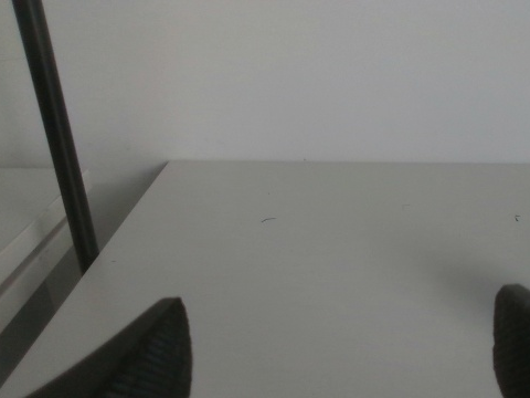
Query: Which side of the fingers is the dark upright pole located at 57,132 on, and how far over (inches)?
Result: For the dark upright pole located at 57,132: 8.7 in to the left.
Query: Project the fingertip-to-dark upright pole located at 57,132 vector onto the approach axis: how long is it (inches)?
Result: Roughly 11.7 in ahead of the tips.
